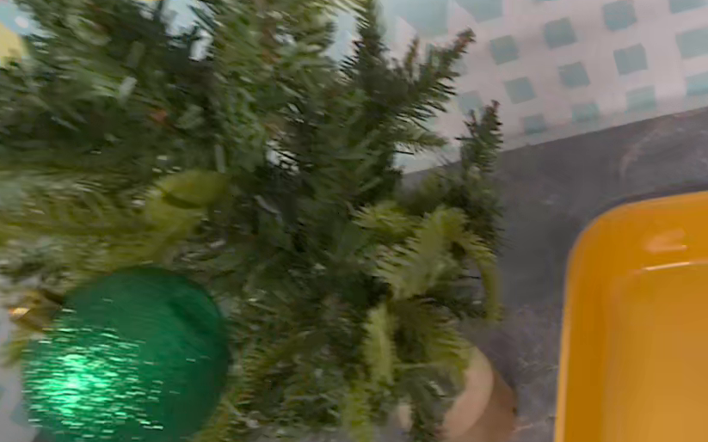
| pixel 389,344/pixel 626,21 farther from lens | Pixel 626,21 |
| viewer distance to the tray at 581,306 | 396 mm |
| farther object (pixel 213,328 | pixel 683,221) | Pixel 683,221 |
